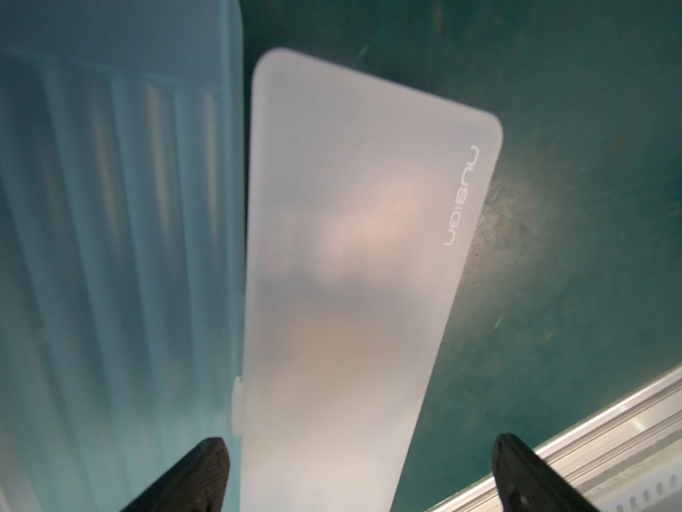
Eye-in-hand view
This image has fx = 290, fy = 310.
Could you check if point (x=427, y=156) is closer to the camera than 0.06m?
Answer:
no
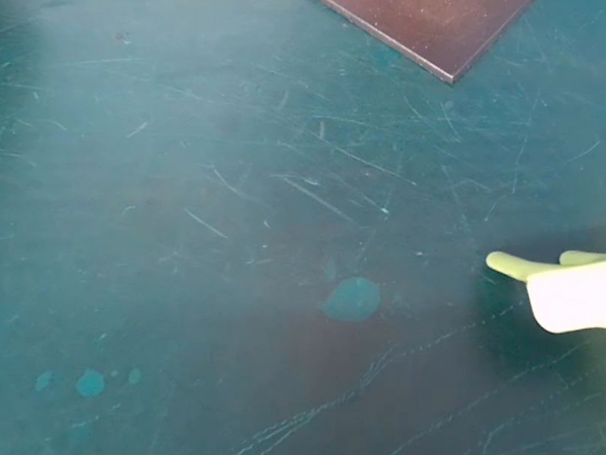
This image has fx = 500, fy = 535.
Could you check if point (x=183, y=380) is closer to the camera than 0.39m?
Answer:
yes
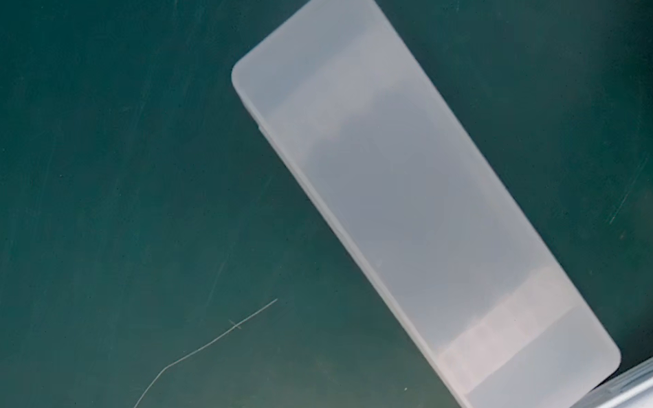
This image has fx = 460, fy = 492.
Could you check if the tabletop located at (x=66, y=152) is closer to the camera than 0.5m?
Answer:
yes
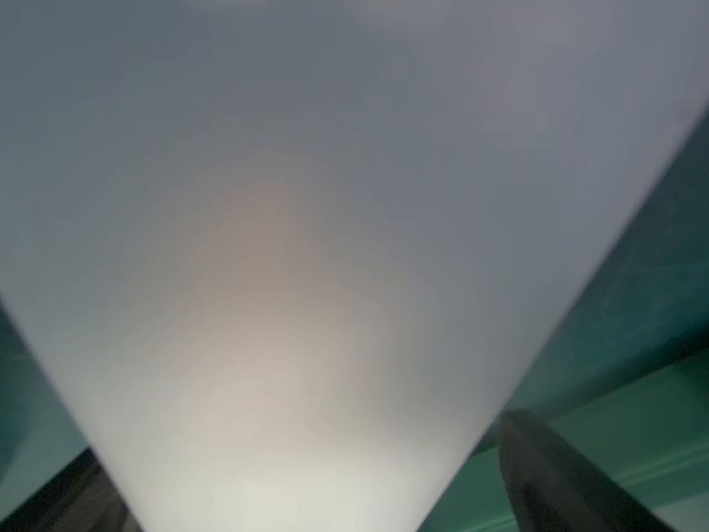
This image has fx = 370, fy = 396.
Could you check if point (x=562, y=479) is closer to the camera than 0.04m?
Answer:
no
